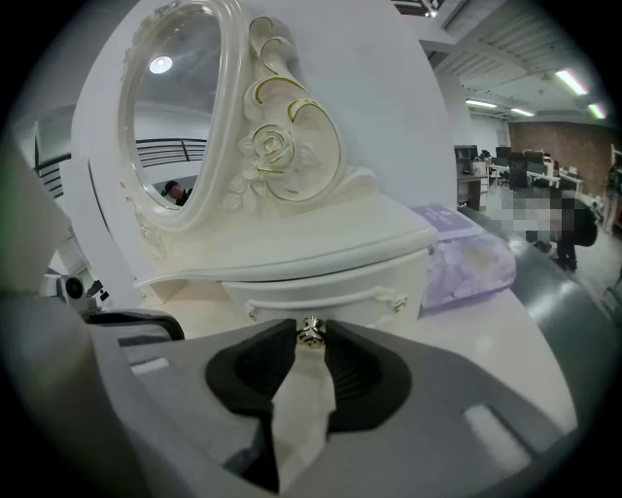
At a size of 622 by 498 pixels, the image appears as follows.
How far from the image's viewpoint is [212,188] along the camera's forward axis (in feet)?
0.69

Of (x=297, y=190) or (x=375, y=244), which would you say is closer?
(x=375, y=244)

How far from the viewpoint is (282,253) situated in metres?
0.11

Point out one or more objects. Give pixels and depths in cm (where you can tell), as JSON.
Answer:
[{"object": "mirror", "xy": [174, 117]}, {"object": "drawer", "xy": [322, 293], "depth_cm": 10.4}]

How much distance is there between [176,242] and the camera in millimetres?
316

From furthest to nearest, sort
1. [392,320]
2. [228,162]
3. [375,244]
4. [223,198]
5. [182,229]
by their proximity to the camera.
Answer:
[182,229] > [223,198] > [228,162] > [392,320] > [375,244]

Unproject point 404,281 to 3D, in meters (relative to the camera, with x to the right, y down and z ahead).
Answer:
(0.069, 0.024, 0.097)

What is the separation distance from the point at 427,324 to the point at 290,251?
141mm

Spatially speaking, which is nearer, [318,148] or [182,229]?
[318,148]

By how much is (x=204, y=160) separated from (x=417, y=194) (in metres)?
0.34

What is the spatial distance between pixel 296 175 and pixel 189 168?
5566 millimetres

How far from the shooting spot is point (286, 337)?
0.09 metres

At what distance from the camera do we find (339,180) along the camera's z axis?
181mm

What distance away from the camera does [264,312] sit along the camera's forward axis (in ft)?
0.40

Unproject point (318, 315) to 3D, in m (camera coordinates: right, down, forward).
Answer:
(0.005, 0.053, 0.110)

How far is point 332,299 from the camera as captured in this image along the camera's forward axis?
0.342 feet

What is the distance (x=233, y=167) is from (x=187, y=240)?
23.7 centimetres

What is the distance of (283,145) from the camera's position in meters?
0.16
